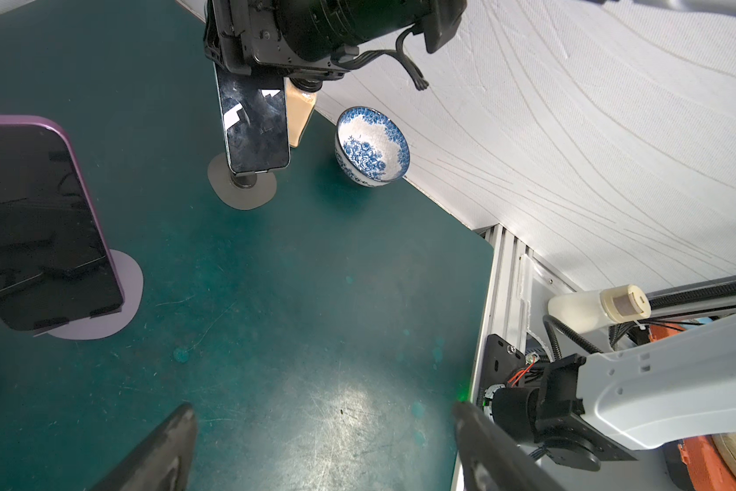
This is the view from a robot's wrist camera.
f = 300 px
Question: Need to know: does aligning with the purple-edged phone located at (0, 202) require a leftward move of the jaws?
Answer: Yep

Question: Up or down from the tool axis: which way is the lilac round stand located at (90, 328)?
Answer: Down

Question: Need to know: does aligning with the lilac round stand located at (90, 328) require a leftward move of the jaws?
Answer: Yep

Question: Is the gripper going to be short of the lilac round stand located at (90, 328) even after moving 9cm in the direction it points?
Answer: Yep

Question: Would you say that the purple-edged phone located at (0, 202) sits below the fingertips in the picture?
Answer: Nope

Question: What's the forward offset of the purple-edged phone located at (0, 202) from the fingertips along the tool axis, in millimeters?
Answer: 93mm

